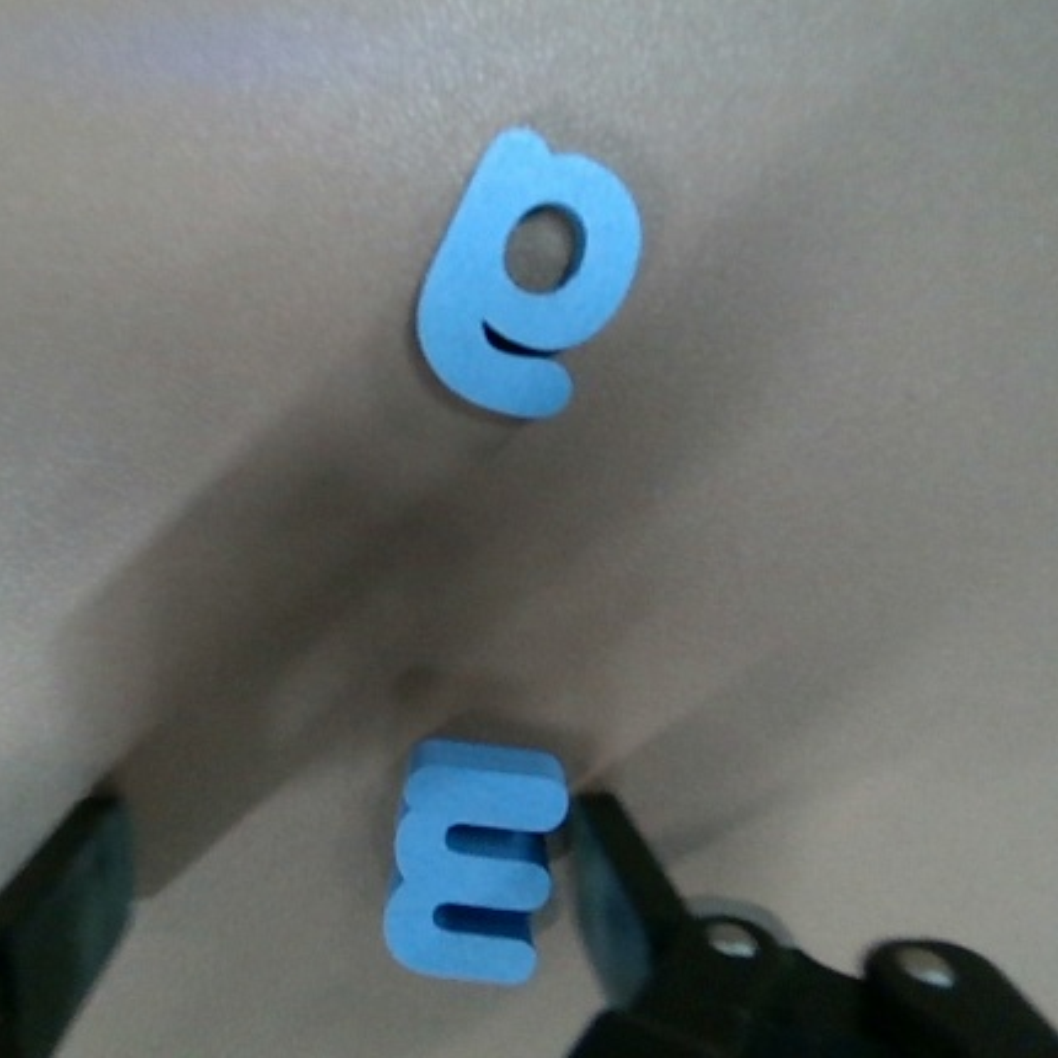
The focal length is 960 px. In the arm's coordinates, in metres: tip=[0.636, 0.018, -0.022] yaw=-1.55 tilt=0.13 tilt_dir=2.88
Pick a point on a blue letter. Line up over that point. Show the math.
Blue letter: pixel (493, 333)
Where the gripper would land: (351, 817)
Offset right in the picture ≈ 0.023 m
Offset up in the picture ≈ 0.085 m
Picture right, in the arm's axes = (cos(yaw), sin(yaw)) = (cos(-1.55), sin(-1.55)) = (0.021, -1.000)
Picture up, in the arm's axes = (-sin(yaw), cos(yaw)) = (1.000, 0.021)
Move = offset right * picture right + offset up * picture up = 0.023 * (0.021, -1.000) + 0.085 * (1.000, 0.021) = (0.085, -0.021) m
New position = tip + move = (0.636, 0.018) + (0.085, -0.021) = (0.721, -0.003) m
Distance to move = sqrt(0.085^2 + (-0.021)^2) = 0.088 m
Lined up to begin with (within 0.02 m)? 0.088 >= 0.02, so no
